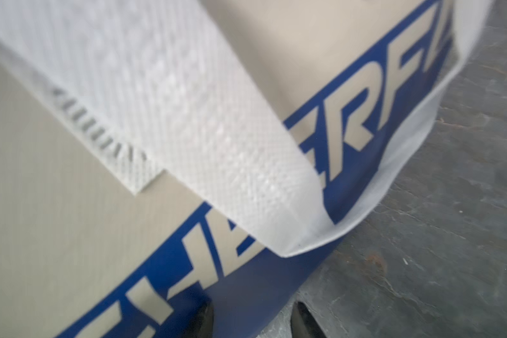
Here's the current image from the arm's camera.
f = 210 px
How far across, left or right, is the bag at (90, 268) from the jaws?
left 0.045 meters
